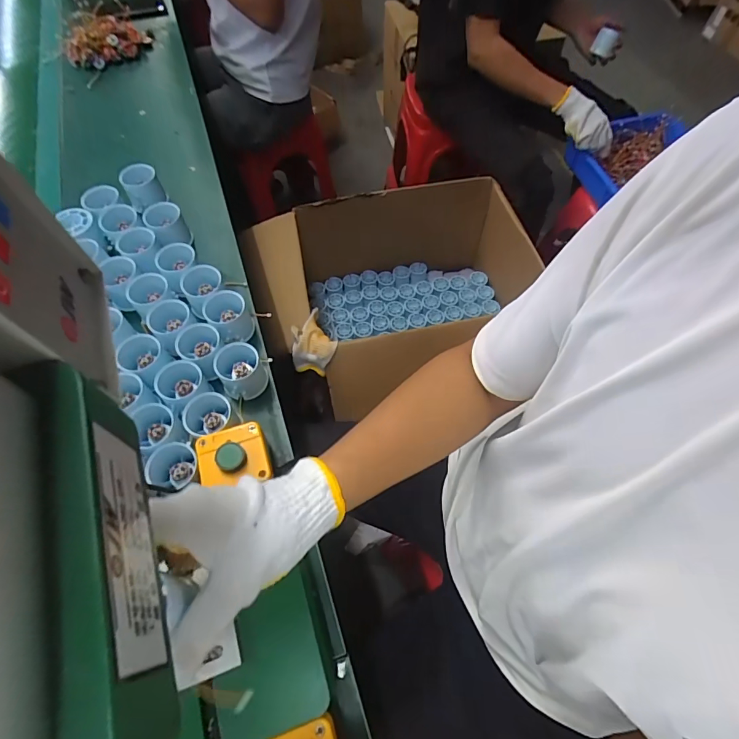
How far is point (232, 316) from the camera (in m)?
0.523
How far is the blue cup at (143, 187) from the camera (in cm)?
66.1
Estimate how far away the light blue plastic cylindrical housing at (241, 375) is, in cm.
51.1
